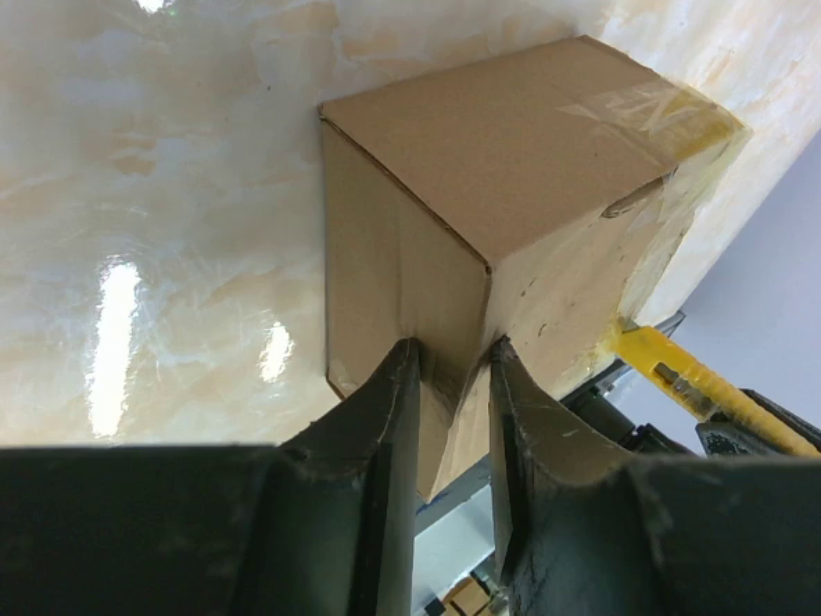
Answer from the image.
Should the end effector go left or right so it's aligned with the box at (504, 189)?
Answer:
right
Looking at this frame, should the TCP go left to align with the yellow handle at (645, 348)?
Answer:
nope
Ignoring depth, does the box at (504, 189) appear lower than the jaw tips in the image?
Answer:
nope
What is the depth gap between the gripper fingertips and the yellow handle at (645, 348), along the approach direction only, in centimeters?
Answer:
4 centimeters
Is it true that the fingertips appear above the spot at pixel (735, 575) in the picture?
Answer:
yep
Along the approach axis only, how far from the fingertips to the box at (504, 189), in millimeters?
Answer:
7 millimeters
